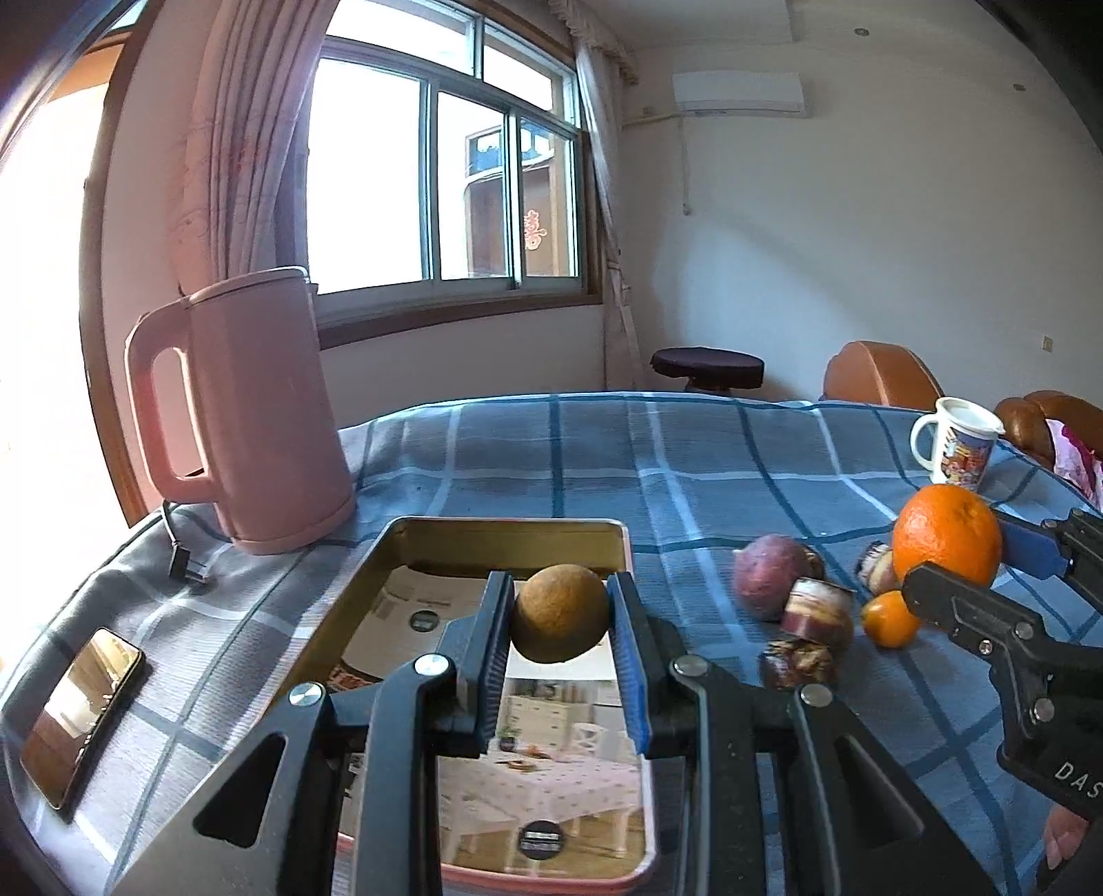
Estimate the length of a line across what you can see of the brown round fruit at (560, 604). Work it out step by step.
Actual size ≈ 2.6 cm
Opposite edges: (560, 564), (560, 662)
Apparent size = 662 − 564 = 98 px
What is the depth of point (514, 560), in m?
0.268
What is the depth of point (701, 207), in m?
2.087
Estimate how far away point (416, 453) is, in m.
0.415
